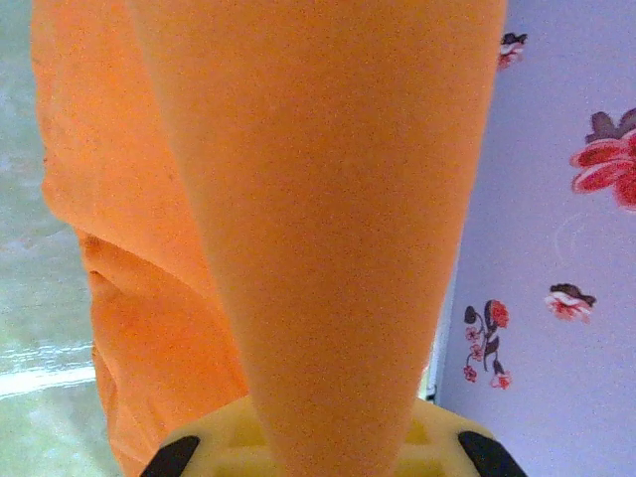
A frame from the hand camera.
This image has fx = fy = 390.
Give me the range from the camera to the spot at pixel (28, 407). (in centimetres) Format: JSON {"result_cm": 27.2}
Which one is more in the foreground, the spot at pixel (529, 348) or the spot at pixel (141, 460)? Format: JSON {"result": "spot at pixel (141, 460)"}
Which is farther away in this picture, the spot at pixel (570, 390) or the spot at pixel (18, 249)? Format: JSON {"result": "spot at pixel (570, 390)"}
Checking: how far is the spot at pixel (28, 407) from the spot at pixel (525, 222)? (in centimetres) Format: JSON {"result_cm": 46.4}
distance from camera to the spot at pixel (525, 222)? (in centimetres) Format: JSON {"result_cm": 40.5}
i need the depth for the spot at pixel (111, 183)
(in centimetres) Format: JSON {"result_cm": 14.8}
